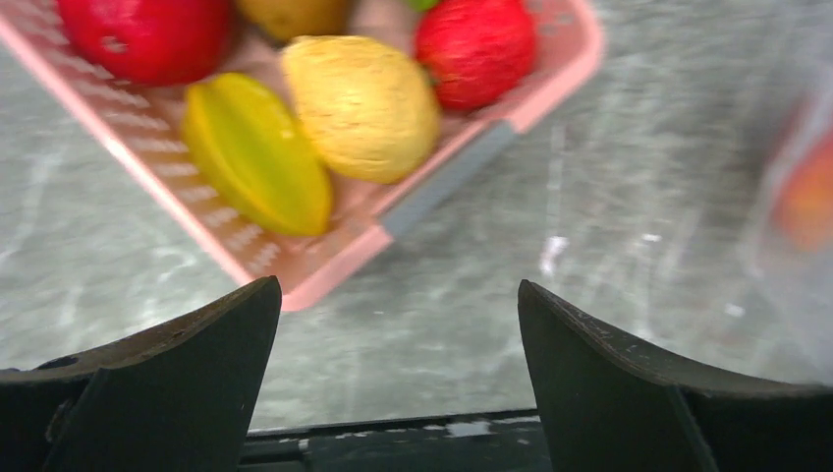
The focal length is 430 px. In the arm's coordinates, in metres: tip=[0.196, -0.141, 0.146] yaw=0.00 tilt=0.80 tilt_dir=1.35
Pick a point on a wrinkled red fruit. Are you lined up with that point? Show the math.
Wrinkled red fruit: pixel (157, 41)
Where the gripper would land if lowered straight down: (377, 263)
Error right in the picture ≈ -0.095 m
Error up in the picture ≈ 0.098 m
Picture right, in the arm's axes = (cos(yaw), sin(yaw)) = (cos(0.00), sin(0.00)) = (1.000, 0.000)
Picture up, in the arm's axes = (-sin(yaw), cos(yaw)) = (0.000, 1.000)
Move = error right × picture right + error up × picture up = -0.095 × (1.000, 0.000) + 0.098 × (0.000, 1.000) = (-0.095, 0.098) m
Goal = tip + move = (0.196, -0.141) + (-0.095, 0.098) = (0.101, -0.043) m
Distance to move = √((-0.095)² + 0.098²) = 0.136 m
Lined up (within 0.02 m)? 0.136 ≥ 0.02, so no
